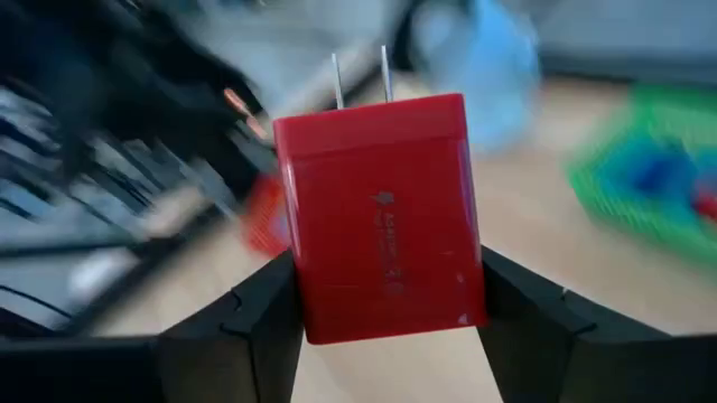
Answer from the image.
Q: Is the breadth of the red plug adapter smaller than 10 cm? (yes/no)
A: yes
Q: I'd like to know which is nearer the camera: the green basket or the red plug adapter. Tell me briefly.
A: The red plug adapter.
